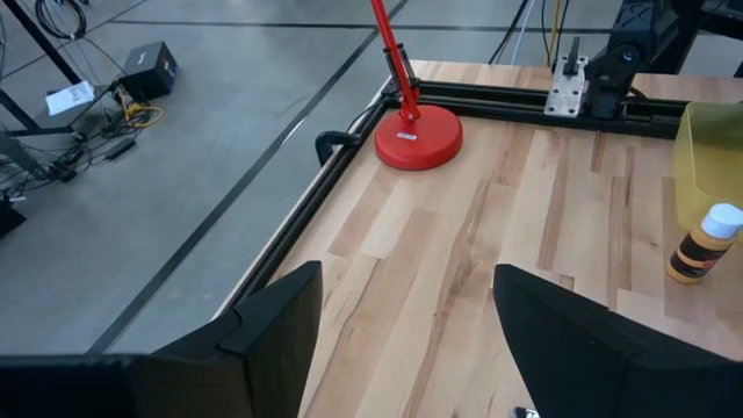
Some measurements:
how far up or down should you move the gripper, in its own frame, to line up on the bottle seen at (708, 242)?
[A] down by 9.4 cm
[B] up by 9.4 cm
[A] down by 9.4 cm
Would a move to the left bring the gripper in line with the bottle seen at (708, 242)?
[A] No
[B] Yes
[A] No
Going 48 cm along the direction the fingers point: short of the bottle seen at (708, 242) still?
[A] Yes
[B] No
[B] No
